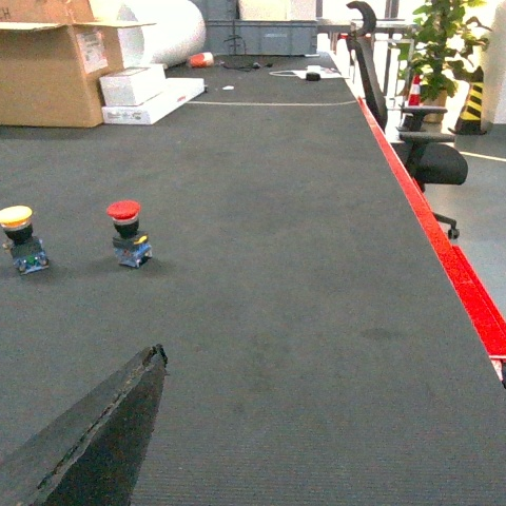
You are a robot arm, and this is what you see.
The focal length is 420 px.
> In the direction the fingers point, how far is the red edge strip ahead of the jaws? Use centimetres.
27.6
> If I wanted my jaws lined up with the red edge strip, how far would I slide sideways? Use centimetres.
19.7 right
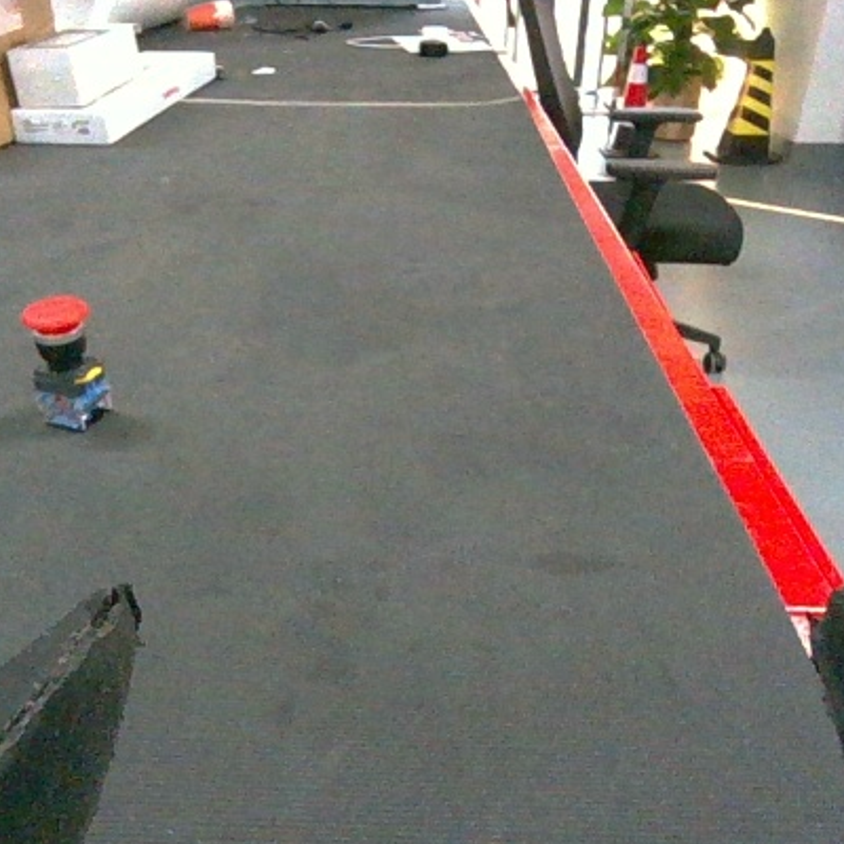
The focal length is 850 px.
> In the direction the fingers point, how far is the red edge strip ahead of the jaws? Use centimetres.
27.2
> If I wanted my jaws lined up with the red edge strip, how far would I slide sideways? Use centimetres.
19.7 right
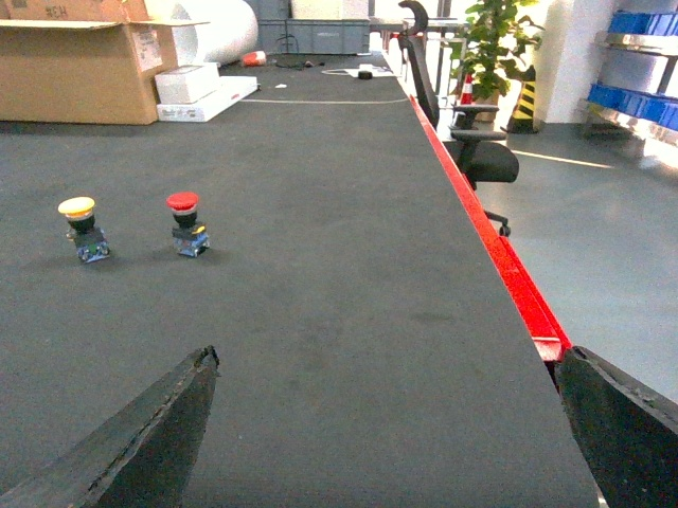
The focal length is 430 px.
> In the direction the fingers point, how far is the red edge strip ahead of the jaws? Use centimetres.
26.7
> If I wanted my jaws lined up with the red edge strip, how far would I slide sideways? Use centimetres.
19.5 right
